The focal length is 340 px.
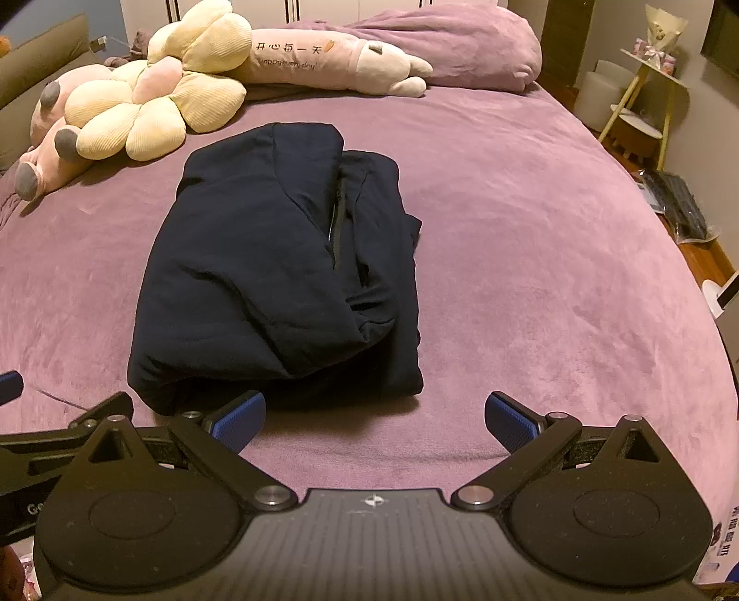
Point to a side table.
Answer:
(647, 67)

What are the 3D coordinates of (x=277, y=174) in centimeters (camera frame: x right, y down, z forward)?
(-9.1, -13.0, 29.3)

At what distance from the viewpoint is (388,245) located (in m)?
0.274

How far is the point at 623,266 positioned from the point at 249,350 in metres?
0.469

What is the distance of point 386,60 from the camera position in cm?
62.8

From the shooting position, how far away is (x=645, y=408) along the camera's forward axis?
0.268 m

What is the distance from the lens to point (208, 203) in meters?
0.294

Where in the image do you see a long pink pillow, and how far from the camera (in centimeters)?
[323,55], 61.0 centimeters

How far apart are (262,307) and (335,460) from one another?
0.137m

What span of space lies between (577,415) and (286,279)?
282 millimetres

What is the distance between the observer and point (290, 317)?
0.216 m

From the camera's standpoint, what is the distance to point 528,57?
0.684 m

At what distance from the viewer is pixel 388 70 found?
63.9 cm

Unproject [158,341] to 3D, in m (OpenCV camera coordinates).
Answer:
(-0.155, 0.020, 0.211)

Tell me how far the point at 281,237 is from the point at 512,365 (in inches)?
9.31

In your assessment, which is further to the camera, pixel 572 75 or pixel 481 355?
pixel 572 75

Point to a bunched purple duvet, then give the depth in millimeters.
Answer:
[462, 41], 671 millimeters

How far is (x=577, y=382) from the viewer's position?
29.6 centimetres

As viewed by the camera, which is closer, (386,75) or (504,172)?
(504,172)

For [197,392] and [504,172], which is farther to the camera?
[504,172]
